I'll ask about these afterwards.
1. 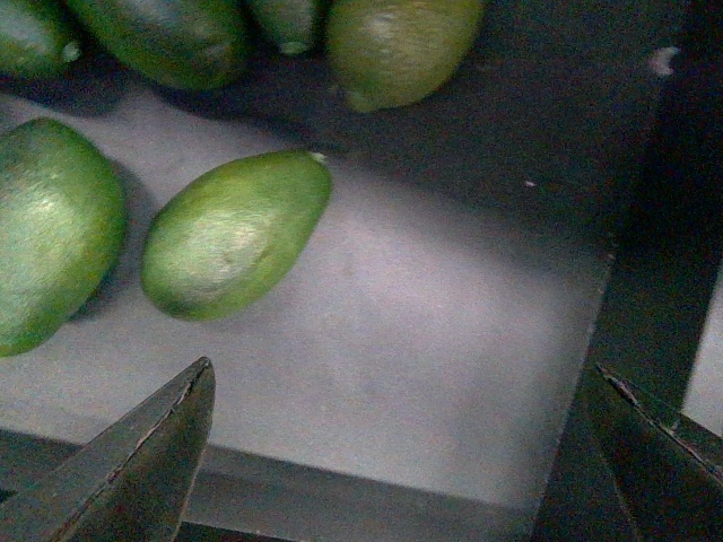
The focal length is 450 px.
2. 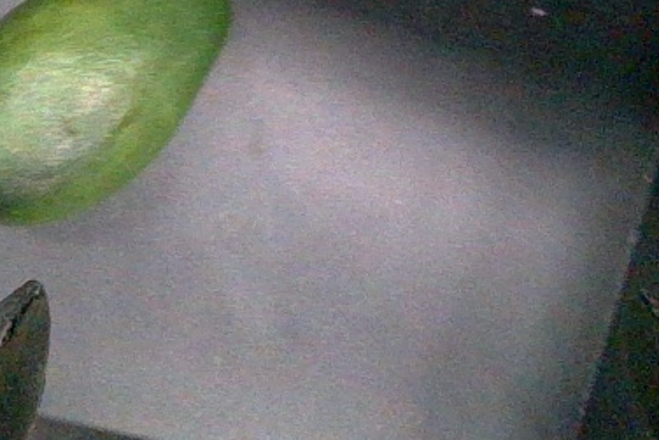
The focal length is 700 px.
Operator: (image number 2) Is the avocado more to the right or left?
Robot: Left.
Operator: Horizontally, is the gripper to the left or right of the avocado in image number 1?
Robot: Right.
